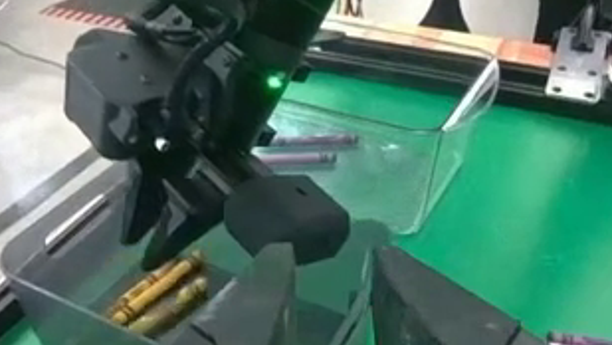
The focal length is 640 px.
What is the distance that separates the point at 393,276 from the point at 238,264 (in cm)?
36.7

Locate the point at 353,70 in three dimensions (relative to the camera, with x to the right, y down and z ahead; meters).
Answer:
(0.052, -0.115, 0.724)

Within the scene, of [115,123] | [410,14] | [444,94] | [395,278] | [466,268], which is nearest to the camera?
[395,278]

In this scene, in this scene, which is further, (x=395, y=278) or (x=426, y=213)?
(x=426, y=213)

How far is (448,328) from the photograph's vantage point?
2.98 inches

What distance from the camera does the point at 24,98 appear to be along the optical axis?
8.256 feet

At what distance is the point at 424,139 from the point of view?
44.1cm

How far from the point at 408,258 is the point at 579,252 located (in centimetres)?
42.3

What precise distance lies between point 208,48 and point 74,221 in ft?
0.587

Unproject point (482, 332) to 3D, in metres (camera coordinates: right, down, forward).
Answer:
(0.020, 0.018, 0.075)

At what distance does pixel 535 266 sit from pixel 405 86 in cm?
29.4

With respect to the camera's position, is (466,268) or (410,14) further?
(410,14)

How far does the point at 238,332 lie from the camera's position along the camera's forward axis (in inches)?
2.85

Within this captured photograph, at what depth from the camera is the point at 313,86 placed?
70.9cm

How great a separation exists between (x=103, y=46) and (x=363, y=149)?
0.779 ft

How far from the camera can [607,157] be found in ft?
1.921

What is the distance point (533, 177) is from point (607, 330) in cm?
17.1

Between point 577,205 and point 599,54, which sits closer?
point 577,205

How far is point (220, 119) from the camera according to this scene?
0.302 m

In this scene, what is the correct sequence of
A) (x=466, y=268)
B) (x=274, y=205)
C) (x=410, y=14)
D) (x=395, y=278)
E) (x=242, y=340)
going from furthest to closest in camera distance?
(x=410, y=14)
(x=466, y=268)
(x=274, y=205)
(x=395, y=278)
(x=242, y=340)

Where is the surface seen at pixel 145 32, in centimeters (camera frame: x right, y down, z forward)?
(-7.7, -6.7, 30.4)

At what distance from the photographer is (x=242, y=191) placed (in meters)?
0.298

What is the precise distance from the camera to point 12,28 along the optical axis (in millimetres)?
3085
